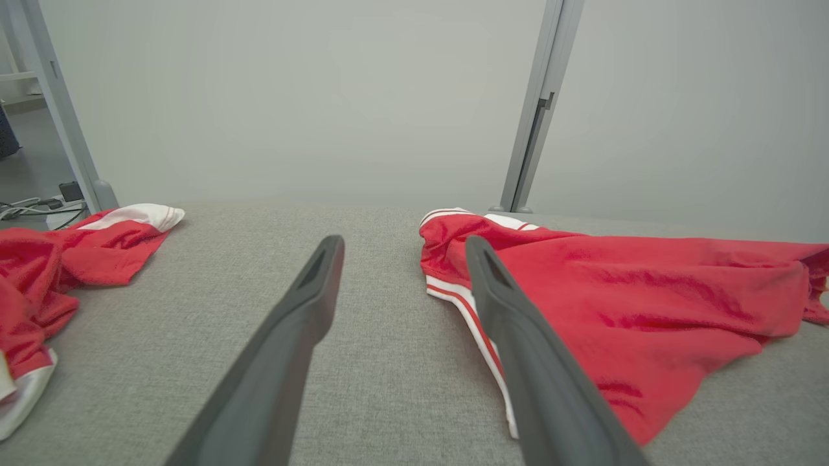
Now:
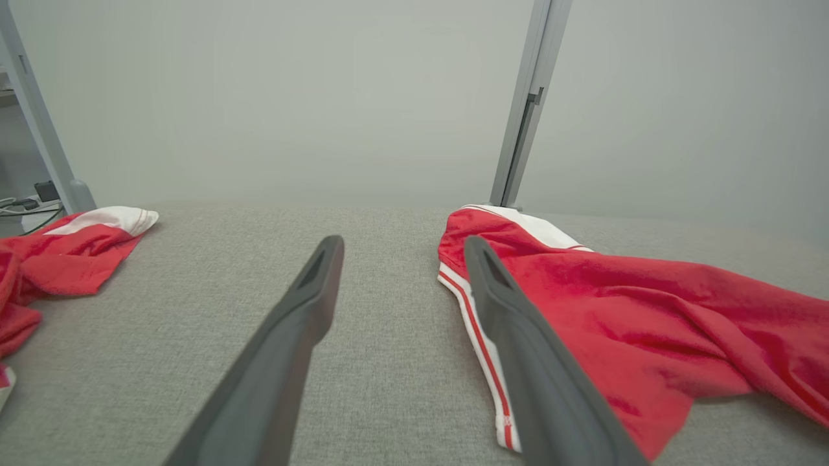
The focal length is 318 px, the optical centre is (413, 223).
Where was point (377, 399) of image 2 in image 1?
[392, 383]
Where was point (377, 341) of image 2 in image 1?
[392, 331]
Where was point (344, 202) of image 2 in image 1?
[356, 204]
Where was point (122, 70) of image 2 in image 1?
[147, 75]
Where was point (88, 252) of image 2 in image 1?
[120, 246]
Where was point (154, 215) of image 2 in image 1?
[180, 212]
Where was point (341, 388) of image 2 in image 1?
[359, 373]
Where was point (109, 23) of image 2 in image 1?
[135, 31]
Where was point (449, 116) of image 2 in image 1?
[460, 121]
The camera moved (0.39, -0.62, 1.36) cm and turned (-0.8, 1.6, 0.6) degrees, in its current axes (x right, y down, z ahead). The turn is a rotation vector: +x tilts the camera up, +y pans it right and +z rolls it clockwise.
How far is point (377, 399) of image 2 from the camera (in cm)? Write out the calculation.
In image 1: (392, 383)
Lens distortion: small
With the camera's turn undone = (392, 383) rotated by (0.8, -1.6, -0.6) degrees = (385, 378)
Shift in y = 378 - 399 = -21 px
Pixels from centre = 378 - 223 = 155 px
Depth = (focal length * move down - pixels from centre * move ahead) / shift = (318 * (-0.62) - 155 * 1.36) / (-21) = (-197.16 - 210.8) / (-21) = -407.96 / (-21) = 19.4 cm
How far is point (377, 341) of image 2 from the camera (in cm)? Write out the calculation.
In image 1: (392, 331)
Lens distortion: small
With the camera's turn undone = (392, 331) rotated by (0.8, -1.6, -0.6) degrees = (384, 327)
Shift in y = 327 - 341 = -14 px
Pixels from centre = 327 - 223 = 104 px
Depth = (focal length * move down - pixels from centre * move ahead) / shift = (318 * (-0.62) - 104 * 1.36) / (-14) = (-197.16 - 141.44) / (-14) = -338.6 / (-14) = 24.2 cm
